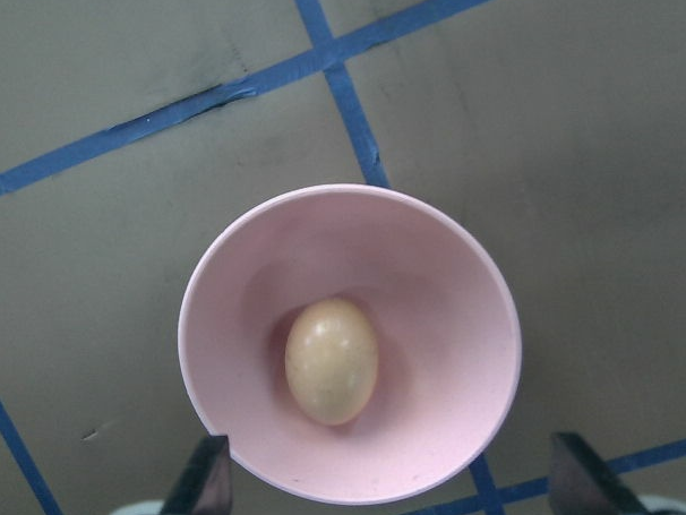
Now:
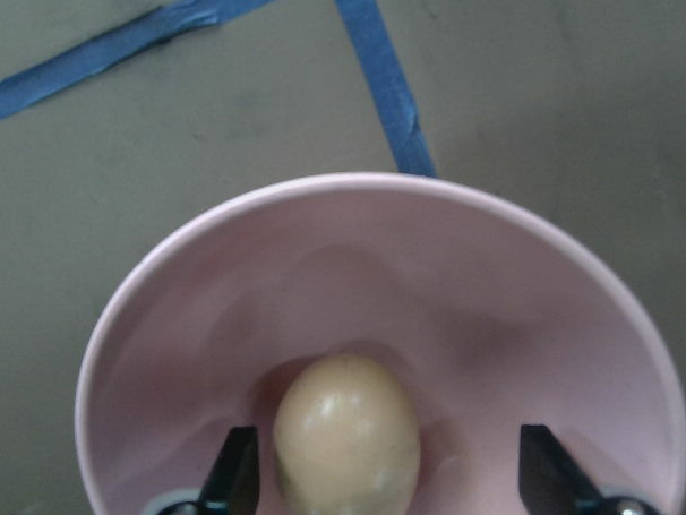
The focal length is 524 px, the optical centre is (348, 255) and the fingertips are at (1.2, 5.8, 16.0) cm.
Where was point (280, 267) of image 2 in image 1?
[293, 245]
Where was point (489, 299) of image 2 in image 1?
[420, 265]
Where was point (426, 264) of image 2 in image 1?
[382, 243]
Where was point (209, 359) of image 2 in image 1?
[249, 305]
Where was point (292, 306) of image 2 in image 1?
[299, 271]
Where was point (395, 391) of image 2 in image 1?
[362, 318]
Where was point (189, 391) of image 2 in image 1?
[236, 325]
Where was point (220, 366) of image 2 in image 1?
[254, 311]
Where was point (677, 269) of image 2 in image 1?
[539, 251]
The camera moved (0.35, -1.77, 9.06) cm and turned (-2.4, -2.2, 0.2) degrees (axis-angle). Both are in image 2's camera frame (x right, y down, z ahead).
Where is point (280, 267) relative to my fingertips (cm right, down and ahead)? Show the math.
In image 1: (293, 245)
Lens distortion: small
With the camera's turn undone = (293, 245) rotated by (2.4, 2.2, -0.2) degrees = (313, 223)
Shift in y = 223 - 267 = -44 px
Pixels from centre = 223 - 255 = -32 px
Depth = (focal length × move down - pixels from centre × move ahead) / shift = (524 × (-1.77) - (-32) × 9.06) / (-44) = (-927.48 - (-289.92)) / (-44) = -637.56 / (-44) = 14.5 cm
Right of the camera = (x - centre x) × depth / focal length = (280 - 348) × 14.5 / 524 = -1.9 cm
Down from the camera = (y - centre y) × depth / focal length = (267 - 255) × 14.5 / 524 = 0.3 cm
Offset = (right, down, depth) - fingertips = (-1.9, 0.3, 14.5) - (1.2, 5.8, 16.0) = (-3.1, -5.5, -1.5) cm
Between the fingers? no
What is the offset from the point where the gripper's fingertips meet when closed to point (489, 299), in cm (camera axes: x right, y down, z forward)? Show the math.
In image 1: (420, 265)
Lens distortion: small
With the camera's turn undone = (420, 265) rotated by (2.4, 2.2, -0.2) degrees = (441, 243)
Shift in y = 243 - 299 = -56 px
Pixels from centre = 243 - 255 = -12 px
Depth = (focal length × move down - pixels from centre × move ahead) / shift = (524 × (-1.77) - (-12) × 9.06) / (-56) = (-927.48 - (-108.72)) / (-56) = -818.76 / (-56) = 14.6 cm
Right of the camera = (x - centre x) × depth / focal length = (489 - 348) × 14.6 / 524 = 3.9 cm
Down from the camera = (y - centre y) × depth / focal length = (299 - 255) × 14.6 / 524 = 1.2 cm
Offset = (right, down, depth) - fingertips = (3.9, 1.2, 14.6) - (1.2, 5.8, 16.0) = (2.7, -4.6, -1.4) cm
Between the fingers? no
